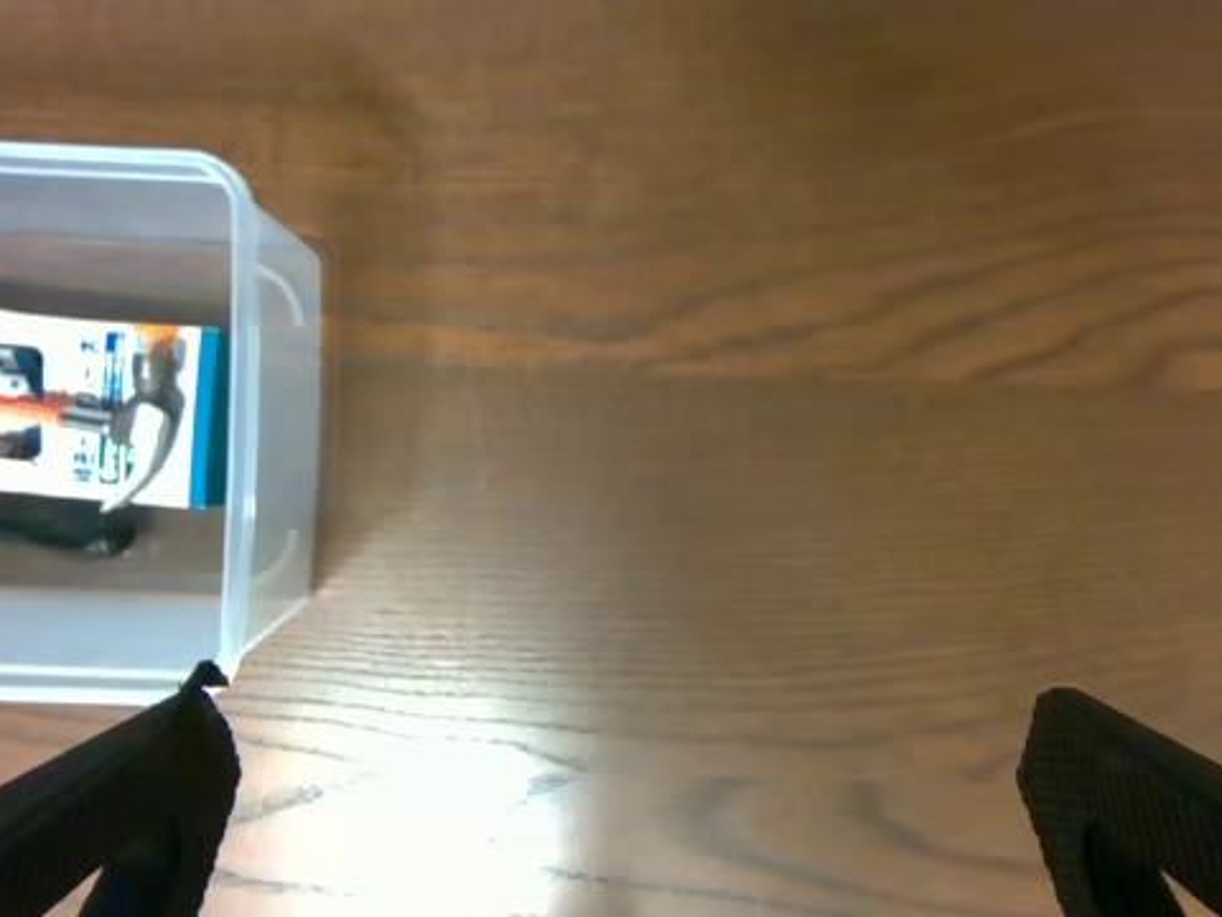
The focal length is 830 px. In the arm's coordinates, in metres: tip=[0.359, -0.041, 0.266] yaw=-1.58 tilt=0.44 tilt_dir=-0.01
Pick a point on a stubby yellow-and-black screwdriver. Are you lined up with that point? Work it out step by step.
Stubby yellow-and-black screwdriver: pixel (95, 533)
Going straight down, the gripper lands at: (623, 541)
Offset right in the picture ≈ -0.229 m
Offset up in the picture ≈ 0.002 m
Picture right, in the arm's axes = (cos(yaw), sin(yaw)) = (cos(-1.58), sin(-1.58)) = (-0.009, -1.000)
Picture up, in the arm's axes = (-sin(yaw), cos(yaw)) = (1.000, -0.009)
Move = offset right * picture right + offset up * picture up = -0.229 * (-0.009, -1.000) + 0.002 * (1.000, -0.009) = (0.004, 0.229) m
Target = tip + move = (0.359, -0.041) + (0.004, 0.229) = (0.363, 0.188) m
Length of the move = sqrt(0.004^2 + 0.229^2) = 0.229 m
Lined up (within 0.02 m)? 0.229 >= 0.02, so no
